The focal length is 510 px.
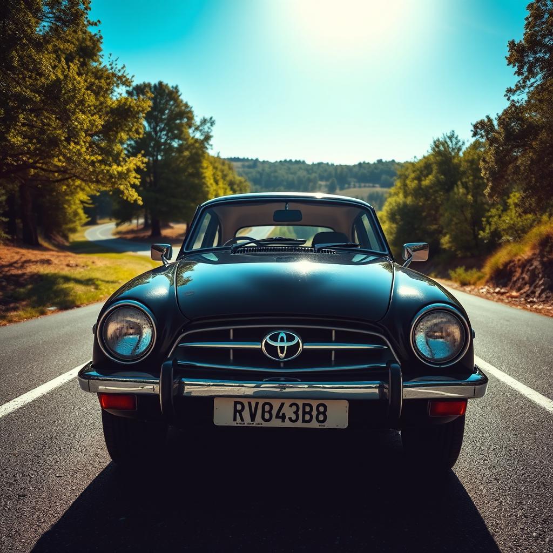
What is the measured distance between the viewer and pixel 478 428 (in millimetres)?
3400

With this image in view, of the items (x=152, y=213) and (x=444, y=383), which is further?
(x=152, y=213)

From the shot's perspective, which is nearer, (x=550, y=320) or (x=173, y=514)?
(x=173, y=514)

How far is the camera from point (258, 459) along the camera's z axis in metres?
2.85

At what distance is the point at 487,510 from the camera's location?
2.28 m

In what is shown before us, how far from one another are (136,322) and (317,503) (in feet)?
3.91

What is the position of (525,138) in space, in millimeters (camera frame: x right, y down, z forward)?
(7621, -4229, 15562)

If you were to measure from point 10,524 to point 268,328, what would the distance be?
136 cm

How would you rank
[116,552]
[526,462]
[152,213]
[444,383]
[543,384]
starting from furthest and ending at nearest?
[152,213]
[543,384]
[526,462]
[444,383]
[116,552]

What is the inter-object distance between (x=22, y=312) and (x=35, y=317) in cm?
34

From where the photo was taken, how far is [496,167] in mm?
16422

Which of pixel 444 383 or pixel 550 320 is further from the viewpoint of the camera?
pixel 550 320

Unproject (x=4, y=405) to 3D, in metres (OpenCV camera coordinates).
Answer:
(-2.02, 0.96, 3.77)

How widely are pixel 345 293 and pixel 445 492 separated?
1.07 m

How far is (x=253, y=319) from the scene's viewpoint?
2.39 meters

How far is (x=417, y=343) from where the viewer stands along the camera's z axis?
2.35 m

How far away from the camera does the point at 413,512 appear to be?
7.38 feet

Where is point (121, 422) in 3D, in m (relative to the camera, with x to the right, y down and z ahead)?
(-0.79, 0.75, 2.60)

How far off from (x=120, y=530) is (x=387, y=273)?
189cm

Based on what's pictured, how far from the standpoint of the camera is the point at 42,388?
4.25m

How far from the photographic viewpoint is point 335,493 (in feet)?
7.97

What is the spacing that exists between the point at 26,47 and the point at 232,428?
45.1 feet

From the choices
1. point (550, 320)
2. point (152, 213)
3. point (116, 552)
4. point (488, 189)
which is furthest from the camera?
point (152, 213)
